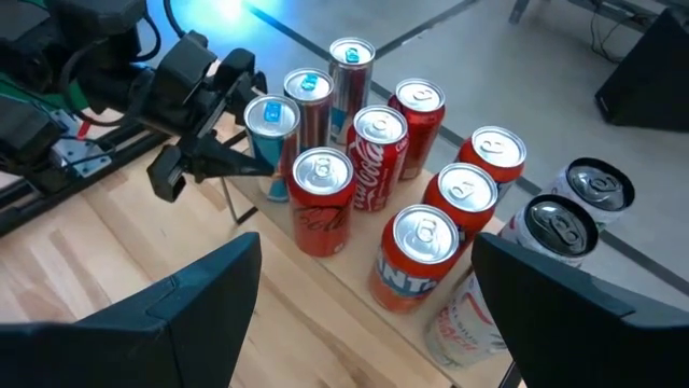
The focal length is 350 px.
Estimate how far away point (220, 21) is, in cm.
240.8
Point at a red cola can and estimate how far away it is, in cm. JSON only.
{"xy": [417, 100], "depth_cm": 38.3}
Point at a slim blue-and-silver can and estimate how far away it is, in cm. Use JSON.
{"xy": [271, 112], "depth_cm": 33.5}
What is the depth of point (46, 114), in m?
0.500
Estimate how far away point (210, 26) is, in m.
2.365
